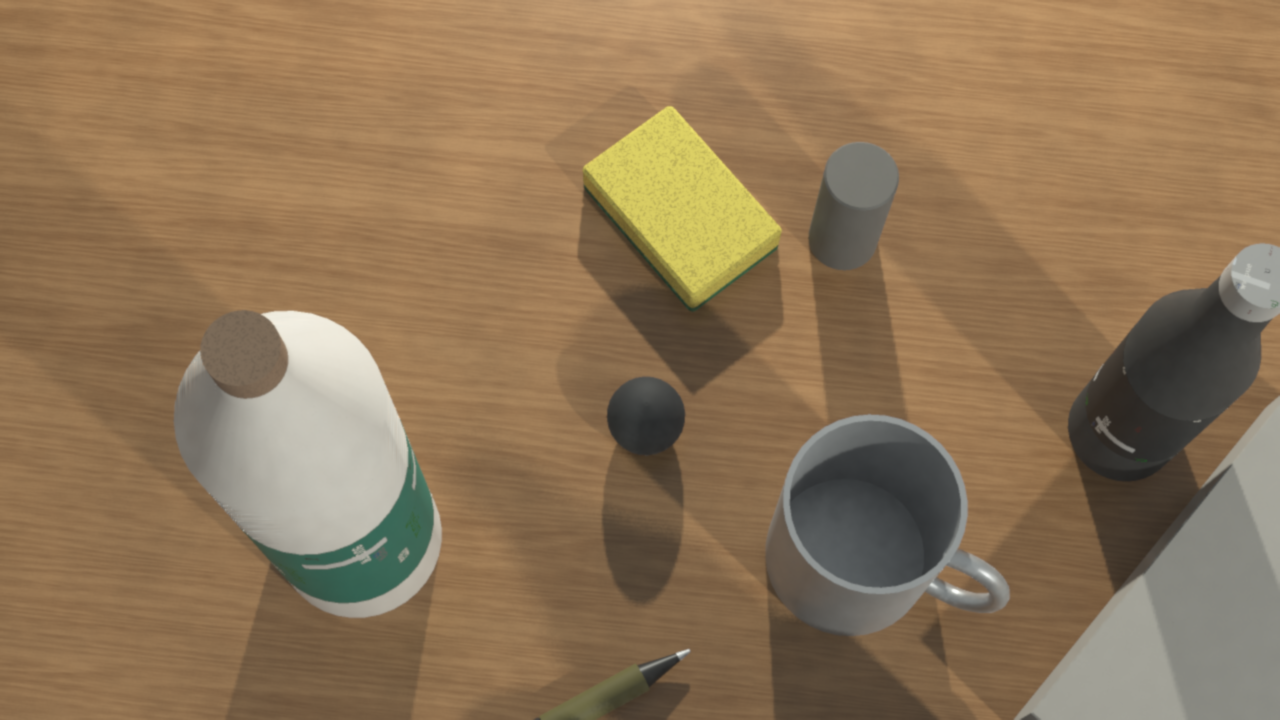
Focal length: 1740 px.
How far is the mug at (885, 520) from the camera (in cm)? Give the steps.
Physical size ≈ 10.7 cm
Edges: (766, 541), (966, 506)
Apparent size = √((966 - 766)² + (541 - 506)²) = 203 px
Depth = focal length × physical size / apparent size = 1740 × 10.7 / 203 = 91.7 cm
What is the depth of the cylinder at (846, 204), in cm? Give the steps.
Physical size ≈ 3.8 cm
Edges: (817, 197), (887, 214)
Apparent size = √((887 - 817)² + (214 - 197)²) = 72 px
Depth = focal length × physical size / apparent size = 1740 × 3.8 / 72 = 91.8 cm
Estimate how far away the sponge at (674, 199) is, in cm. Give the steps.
Physical size ≈ 10.4 cm
Edges: (623, 139), (740, 276)
Apparent size = √((740 - 623)² + (276 - 139)²) = 180 px
Depth = focal length × physical size / apparent size = 1740 × 10.4 / 180 = 100.5 cm
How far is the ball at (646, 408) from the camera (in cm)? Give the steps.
Physical size ≈ 4.2 cm
Edges: (646, 376), (646, 454)
Apparent size = 454 - 376 = 78 px
Depth = focal length × physical size / apparent size = 1740 × 4.2 / 78 = 93.7 cm
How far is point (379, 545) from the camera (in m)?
0.815
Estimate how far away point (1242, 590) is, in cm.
88.4
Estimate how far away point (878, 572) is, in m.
0.936
